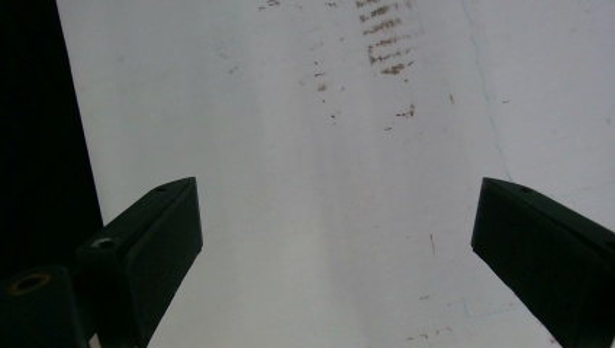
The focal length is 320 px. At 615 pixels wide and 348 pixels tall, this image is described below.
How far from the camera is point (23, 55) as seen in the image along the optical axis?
251mm

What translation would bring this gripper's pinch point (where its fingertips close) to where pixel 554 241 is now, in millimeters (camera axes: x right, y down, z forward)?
(46, 8, -43)

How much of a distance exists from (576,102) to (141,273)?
0.956ft

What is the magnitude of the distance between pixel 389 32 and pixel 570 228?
201mm

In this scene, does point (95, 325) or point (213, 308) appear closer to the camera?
point (95, 325)

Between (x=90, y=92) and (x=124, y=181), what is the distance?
0.074 meters

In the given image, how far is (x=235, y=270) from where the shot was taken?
233mm

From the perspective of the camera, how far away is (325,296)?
0.231 meters

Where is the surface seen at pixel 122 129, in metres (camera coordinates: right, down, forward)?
(-0.140, -0.033, 0.238)

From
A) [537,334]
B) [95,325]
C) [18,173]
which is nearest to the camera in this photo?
[95,325]

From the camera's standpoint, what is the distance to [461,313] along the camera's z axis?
0.746 ft

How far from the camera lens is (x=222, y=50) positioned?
23.6cm

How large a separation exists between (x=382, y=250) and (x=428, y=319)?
0.061 meters

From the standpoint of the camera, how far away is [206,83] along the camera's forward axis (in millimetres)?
236

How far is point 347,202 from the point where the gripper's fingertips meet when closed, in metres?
0.121

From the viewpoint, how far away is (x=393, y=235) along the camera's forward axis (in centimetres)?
23.0

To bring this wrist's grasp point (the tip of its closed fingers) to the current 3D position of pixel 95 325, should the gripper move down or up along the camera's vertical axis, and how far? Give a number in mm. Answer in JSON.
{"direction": "down", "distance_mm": 23}

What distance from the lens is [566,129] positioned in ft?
0.747

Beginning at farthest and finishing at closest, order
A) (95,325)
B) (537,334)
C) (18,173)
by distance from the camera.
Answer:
(18,173)
(537,334)
(95,325)

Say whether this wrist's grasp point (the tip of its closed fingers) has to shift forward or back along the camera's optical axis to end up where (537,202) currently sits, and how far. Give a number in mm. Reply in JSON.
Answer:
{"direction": "back", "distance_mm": 34}

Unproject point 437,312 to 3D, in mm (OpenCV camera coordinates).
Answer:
(95, 101, 228)

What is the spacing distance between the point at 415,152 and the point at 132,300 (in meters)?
0.207

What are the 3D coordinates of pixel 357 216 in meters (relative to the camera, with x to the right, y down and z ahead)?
(0.037, 0.032, 0.231)

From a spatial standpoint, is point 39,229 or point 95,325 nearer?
point 95,325

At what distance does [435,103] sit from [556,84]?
0.291ft

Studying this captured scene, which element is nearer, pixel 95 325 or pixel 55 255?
pixel 95 325

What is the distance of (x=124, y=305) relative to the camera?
0.061 meters
